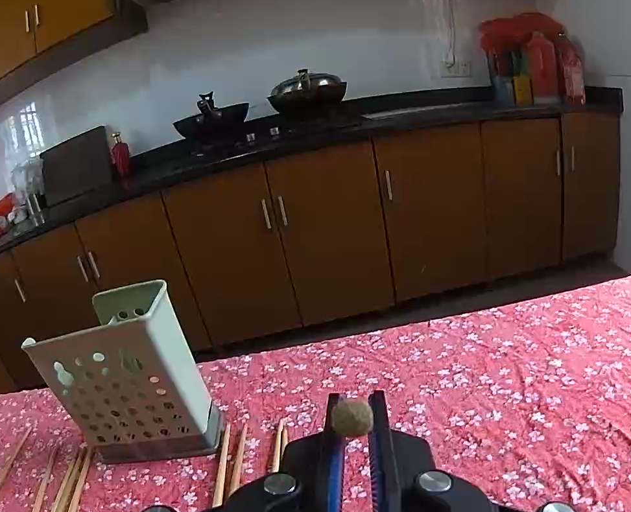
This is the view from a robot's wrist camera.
How far apart, point to point, are the surface at column 502, row 133 and the surface at column 315, row 258 in centimeters? Number only. -> 86
what depth is the surface at column 228, row 190 at
Give it in centimeters. Number only. -> 136
Between the surface at column 479, row 106 and the surface at column 539, row 74, what's the distance in centimeters? Number only. -> 35
how far is it the surface at column 228, row 190 to the surface at column 576, row 197
Give it in centimeters. Number only. -> 142
Where along the depth axis is the surface at column 315, row 258, counting from the camera in centimeters? Number only. -> 148
